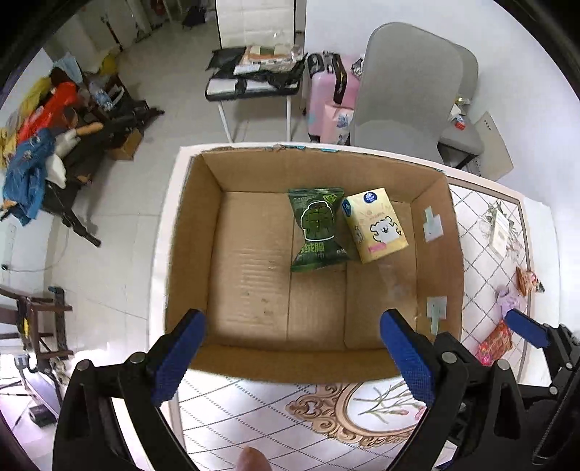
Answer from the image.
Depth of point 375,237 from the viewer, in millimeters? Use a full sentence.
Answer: Point 375,237 is at a depth of 278 millimeters.
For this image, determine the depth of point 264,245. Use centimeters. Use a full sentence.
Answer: In this image, the depth of point 264,245 is roughly 32.6 centimeters.
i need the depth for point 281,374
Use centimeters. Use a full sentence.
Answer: In this image, the depth of point 281,374 is roughly 20.1 centimeters.
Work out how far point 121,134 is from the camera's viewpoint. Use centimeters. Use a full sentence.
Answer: In this image, the depth of point 121,134 is roughly 110.4 centimeters.
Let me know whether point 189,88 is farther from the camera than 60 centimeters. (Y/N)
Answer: Y
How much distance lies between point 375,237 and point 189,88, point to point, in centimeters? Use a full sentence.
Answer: In the real scene, point 375,237 and point 189,88 are separated by 193.1 centimeters, point to point.
